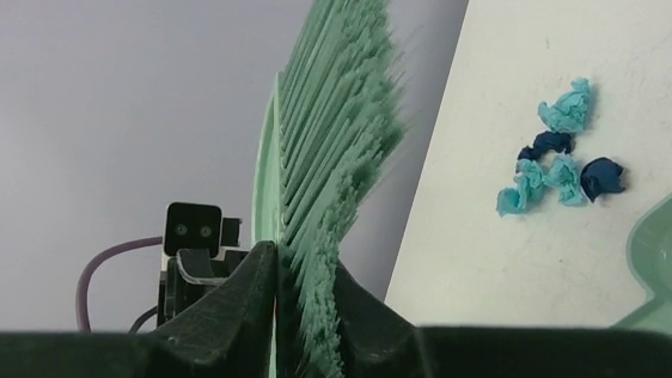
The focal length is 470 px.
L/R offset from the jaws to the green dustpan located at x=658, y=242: 11.0 inches to the right
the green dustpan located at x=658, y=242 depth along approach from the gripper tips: 4.9 inches
